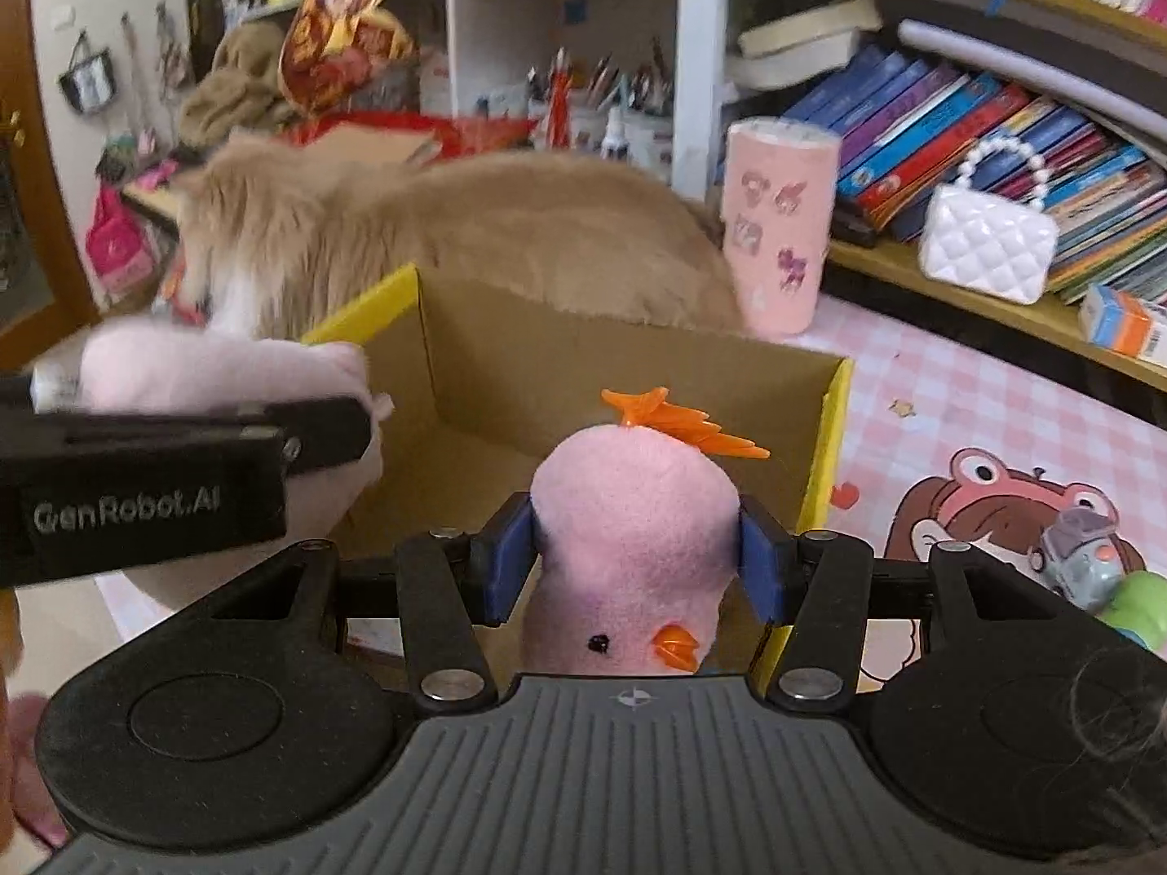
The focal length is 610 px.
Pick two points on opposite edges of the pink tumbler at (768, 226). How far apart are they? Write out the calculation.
Actual size ≈ 8.0 cm
Endpoints: (725, 223), (828, 232)
Apparent size = √((828 - 725)² + (232 - 223)²) = 103 px
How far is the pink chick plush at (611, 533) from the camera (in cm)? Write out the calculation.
Actual size ≈ 4.2 cm
Endpoints: (535, 513), (735, 567)
Apparent size = √((735 - 535)² + (567 - 513)²) = 207 px
Distance from the camera = focal length · actual size / apparent size = 610 · 4.2 / 207 = 12.4 cm
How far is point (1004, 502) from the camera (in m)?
0.334
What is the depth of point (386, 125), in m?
0.750
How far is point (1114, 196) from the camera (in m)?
0.413
